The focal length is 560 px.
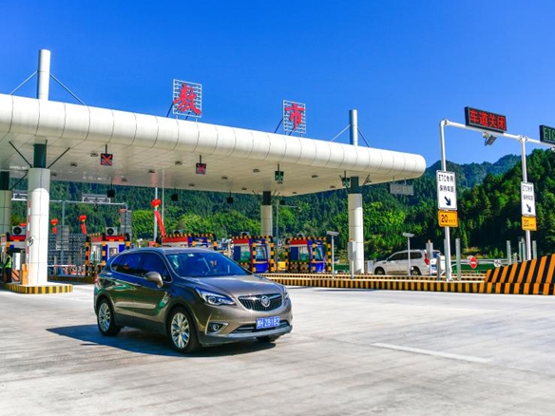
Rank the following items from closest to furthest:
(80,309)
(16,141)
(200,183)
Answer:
(80,309)
(16,141)
(200,183)

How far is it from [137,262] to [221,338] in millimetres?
2415

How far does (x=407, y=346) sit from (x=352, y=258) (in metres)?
16.6

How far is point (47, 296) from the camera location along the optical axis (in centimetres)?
1950

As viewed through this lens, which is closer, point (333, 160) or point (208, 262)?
point (208, 262)

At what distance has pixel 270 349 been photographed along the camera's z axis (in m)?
7.79

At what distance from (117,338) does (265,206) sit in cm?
2991

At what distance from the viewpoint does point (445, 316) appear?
37.9 ft

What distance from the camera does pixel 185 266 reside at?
818 cm

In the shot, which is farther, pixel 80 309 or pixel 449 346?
pixel 80 309

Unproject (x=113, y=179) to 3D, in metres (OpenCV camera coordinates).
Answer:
(-9.95, -1.70, 33.48)

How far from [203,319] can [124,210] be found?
103 ft

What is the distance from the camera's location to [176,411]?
4.74m

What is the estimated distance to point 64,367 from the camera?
666cm

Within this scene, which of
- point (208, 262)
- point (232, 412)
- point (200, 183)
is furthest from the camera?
point (200, 183)

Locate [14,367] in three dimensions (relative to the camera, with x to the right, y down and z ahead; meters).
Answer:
(-3.20, 1.94, 6.70)

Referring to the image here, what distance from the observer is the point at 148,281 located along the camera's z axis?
816 cm

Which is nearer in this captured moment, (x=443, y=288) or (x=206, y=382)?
(x=206, y=382)

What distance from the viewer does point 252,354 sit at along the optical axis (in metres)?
7.38

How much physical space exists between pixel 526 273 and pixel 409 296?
431 cm

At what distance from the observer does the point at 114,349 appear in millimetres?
7894

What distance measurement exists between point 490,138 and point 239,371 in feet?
63.5

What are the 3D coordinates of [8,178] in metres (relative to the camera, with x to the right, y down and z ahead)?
(-14.20, -1.58, 28.96)
